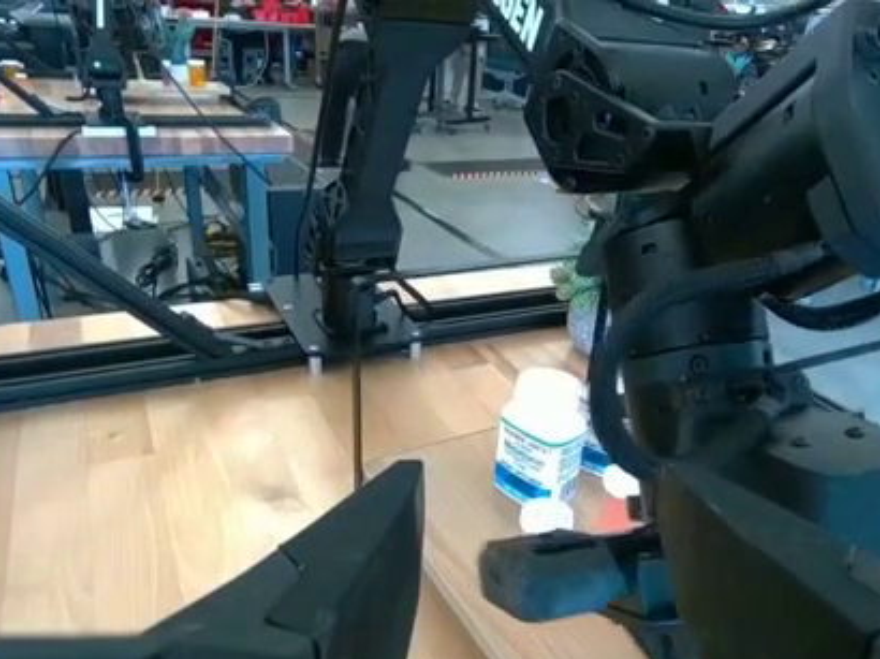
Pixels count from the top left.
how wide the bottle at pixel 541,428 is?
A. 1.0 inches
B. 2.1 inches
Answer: B. 2.1 inches
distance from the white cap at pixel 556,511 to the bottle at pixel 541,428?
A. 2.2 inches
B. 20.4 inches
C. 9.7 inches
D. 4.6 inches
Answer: A. 2.2 inches
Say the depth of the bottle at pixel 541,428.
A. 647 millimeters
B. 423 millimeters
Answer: B. 423 millimeters
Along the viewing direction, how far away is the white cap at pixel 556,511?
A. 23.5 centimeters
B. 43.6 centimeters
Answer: B. 43.6 centimeters
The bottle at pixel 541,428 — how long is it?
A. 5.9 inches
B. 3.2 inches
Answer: B. 3.2 inches
